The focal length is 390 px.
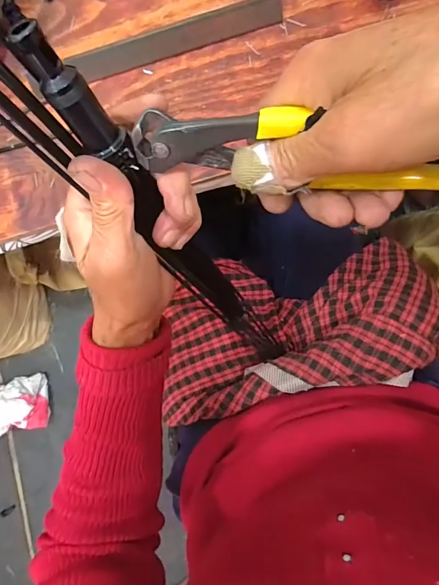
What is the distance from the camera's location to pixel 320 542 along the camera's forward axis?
24.5 centimetres

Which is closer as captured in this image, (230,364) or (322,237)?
(230,364)

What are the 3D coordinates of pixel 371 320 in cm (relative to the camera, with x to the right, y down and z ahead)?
(16.8, 2.9, 44.2)

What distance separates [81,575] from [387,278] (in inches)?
16.45

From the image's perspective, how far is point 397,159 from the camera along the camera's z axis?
0.465 ft

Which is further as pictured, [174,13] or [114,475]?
[174,13]

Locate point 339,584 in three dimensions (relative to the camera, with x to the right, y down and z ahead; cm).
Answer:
(6.0, 14.5, 21.4)

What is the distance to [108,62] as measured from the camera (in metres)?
0.377

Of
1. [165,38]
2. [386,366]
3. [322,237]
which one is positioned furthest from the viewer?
[322,237]

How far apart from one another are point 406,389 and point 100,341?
13.27 inches

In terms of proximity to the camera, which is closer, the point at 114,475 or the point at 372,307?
the point at 114,475

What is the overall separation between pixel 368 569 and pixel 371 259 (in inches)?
15.46

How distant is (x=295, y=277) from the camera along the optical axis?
1.921 ft

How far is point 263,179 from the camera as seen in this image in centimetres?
18.1

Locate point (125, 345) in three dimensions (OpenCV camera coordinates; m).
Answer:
(-0.061, 0.033, 0.260)

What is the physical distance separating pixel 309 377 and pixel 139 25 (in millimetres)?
417

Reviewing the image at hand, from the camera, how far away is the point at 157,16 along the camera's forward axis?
0.388 meters

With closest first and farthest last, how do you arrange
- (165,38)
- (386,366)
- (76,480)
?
(76,480) → (165,38) → (386,366)

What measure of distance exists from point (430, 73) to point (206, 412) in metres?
0.437

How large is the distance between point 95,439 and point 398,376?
1.039ft

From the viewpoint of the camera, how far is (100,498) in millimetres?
305

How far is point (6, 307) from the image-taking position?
3.300ft

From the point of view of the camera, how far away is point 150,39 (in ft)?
1.221
